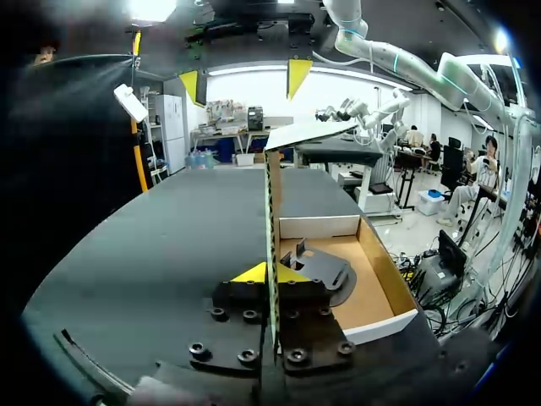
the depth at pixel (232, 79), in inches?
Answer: approx. 160.9 inches
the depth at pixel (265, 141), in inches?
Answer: approx. 173.7 inches
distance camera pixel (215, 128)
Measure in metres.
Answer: approx. 4.428 metres
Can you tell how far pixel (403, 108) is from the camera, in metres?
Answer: approx. 1.090 metres
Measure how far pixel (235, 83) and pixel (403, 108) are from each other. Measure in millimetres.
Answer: approx. 4450 millimetres
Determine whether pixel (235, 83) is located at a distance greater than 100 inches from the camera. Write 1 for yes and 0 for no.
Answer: 1
